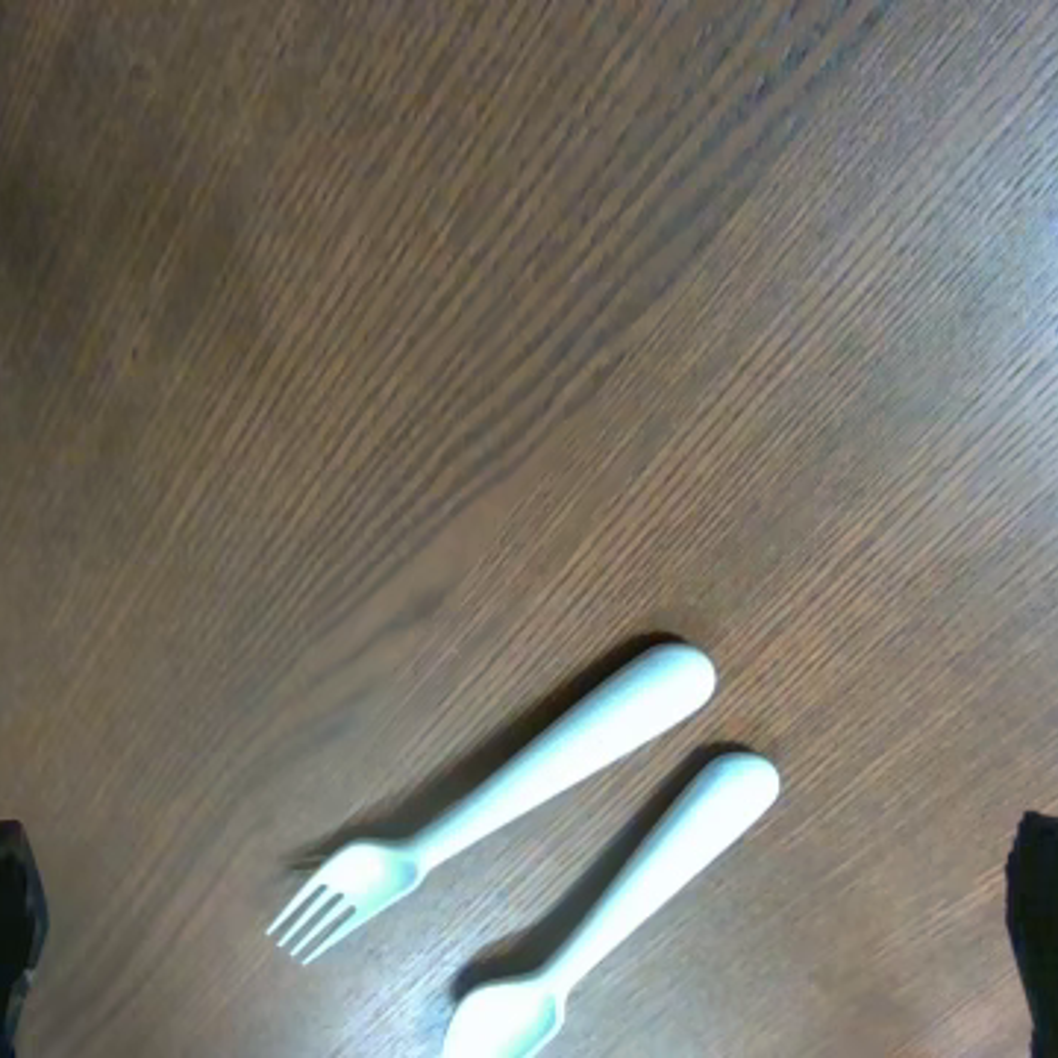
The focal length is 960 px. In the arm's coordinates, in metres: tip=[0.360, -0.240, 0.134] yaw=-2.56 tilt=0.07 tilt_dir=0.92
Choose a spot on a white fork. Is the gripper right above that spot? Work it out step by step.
White fork: at (656, 692)
Where the gripper would land: (541, 412)
Gap right in the picture ≈ 0.032 m
Gap up in the picture ≈ -0.074 m
Picture right, in the arm's axes = (cos(yaw), sin(yaw)) = (cos(-2.56), sin(-2.56)) = (-0.836, -0.549)
Picture up, in the arm's axes = (-sin(yaw), cos(yaw)) = (0.549, -0.836)
Move = gap right × picture right + gap up × picture up = 0.032 × (-0.836, -0.549) + (-0.074) × (0.549, -0.836) = (-0.067, 0.044) m
New position = tip + move = (0.360, -0.240) + (-0.067, 0.044) = (0.293, -0.196) m
Distance to move = √((-0.067)² + 0.044²) = 0.080 m
Lined up (within 0.02 m)? 0.080 ≥ 0.02, so no
